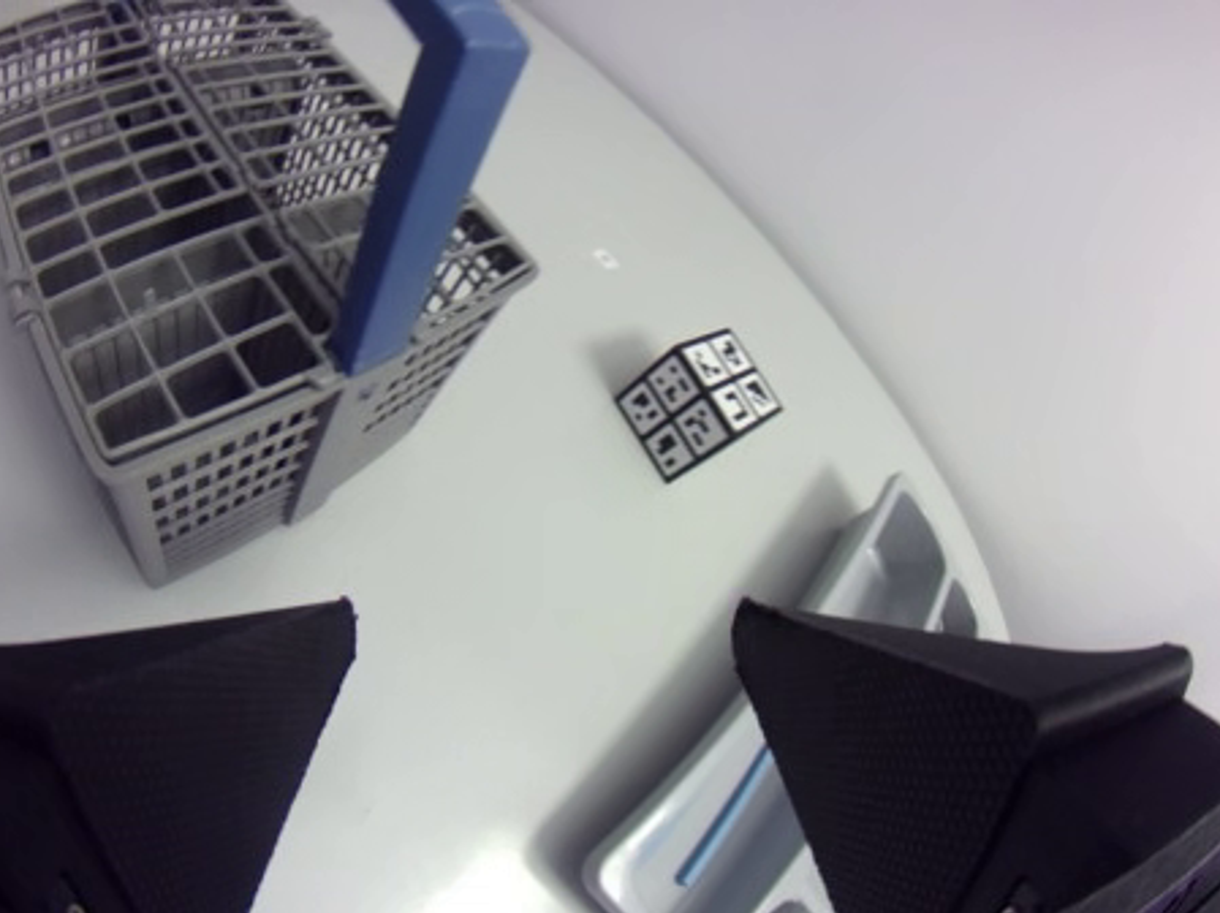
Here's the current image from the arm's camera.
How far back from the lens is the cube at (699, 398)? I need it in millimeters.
321 mm
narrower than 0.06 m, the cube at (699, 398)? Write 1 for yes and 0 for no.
0
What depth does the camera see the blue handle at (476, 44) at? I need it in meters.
0.083 m
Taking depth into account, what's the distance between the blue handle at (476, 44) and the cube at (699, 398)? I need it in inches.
10.1 in
